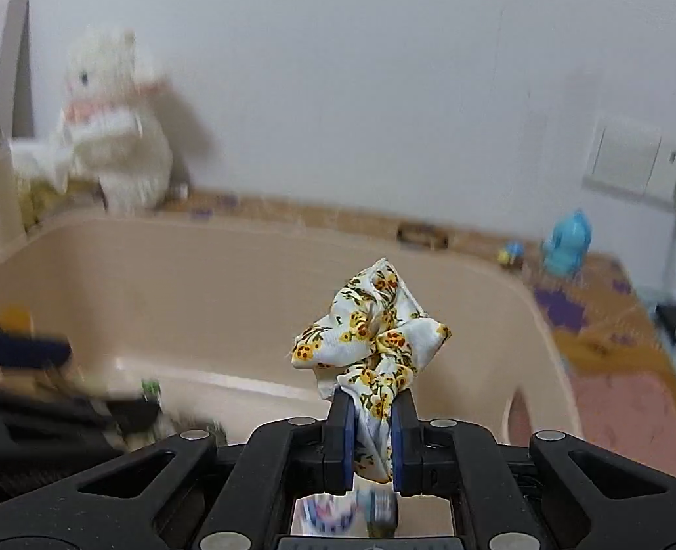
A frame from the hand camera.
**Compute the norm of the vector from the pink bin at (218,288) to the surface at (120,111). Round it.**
32 cm

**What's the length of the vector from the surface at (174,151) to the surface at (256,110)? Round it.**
13 cm

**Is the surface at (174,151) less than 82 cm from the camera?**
Yes

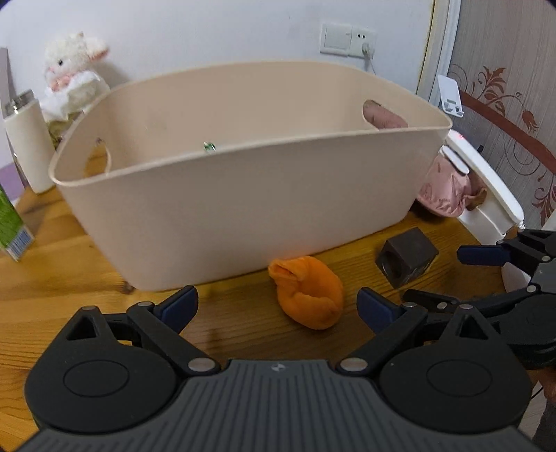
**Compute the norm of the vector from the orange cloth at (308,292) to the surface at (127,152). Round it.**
24 cm

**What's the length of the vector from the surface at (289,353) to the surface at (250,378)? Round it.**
12 cm

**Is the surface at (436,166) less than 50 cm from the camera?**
Yes

